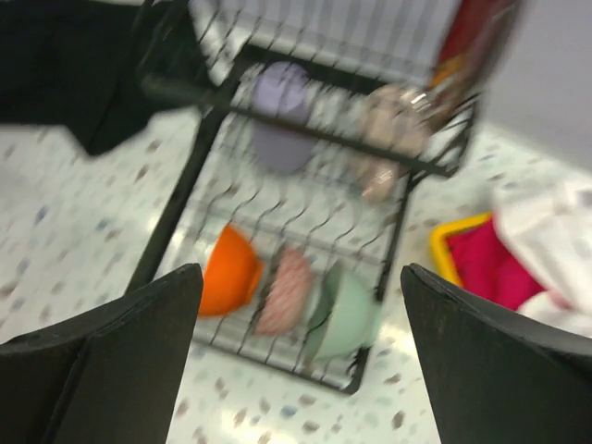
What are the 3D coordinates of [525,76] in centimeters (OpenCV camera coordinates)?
(29.9, -20.3, 48.3)

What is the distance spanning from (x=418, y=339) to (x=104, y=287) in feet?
1.559

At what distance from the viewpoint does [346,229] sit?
0.515 metres

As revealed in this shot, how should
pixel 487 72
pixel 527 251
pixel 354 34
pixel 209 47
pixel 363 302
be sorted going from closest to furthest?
pixel 487 72 < pixel 363 302 < pixel 527 251 < pixel 354 34 < pixel 209 47

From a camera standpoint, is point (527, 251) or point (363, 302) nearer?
point (363, 302)

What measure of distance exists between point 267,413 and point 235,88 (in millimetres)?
436

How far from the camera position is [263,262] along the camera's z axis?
0.500 metres

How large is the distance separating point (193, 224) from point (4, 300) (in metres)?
0.268

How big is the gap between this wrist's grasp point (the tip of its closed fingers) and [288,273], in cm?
22.9

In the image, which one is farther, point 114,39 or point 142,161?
point 114,39

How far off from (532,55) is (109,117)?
583 millimetres

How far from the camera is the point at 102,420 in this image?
79mm

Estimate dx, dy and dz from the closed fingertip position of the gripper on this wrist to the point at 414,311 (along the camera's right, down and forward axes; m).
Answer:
(0.043, 0.014, -0.013)

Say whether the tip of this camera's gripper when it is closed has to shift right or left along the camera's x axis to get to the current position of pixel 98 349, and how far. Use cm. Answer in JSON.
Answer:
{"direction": "left", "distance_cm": 4.2}

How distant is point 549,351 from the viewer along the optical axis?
6.2 cm

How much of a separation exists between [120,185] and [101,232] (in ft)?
0.242

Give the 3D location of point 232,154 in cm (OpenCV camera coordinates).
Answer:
(-10.6, -10.9, 54.5)

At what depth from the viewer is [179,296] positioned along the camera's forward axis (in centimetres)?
12.7

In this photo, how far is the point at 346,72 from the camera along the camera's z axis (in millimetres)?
517

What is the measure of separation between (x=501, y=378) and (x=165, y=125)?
0.576 m

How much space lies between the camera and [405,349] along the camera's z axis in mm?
473

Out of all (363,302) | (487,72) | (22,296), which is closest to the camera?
(487,72)

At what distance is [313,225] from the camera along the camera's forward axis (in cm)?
51.7

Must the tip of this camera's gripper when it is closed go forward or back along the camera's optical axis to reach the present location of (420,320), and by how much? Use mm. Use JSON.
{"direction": "back", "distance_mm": 20}

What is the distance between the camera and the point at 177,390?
4.90 inches

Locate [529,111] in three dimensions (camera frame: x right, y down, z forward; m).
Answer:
(0.335, -0.172, 0.532)
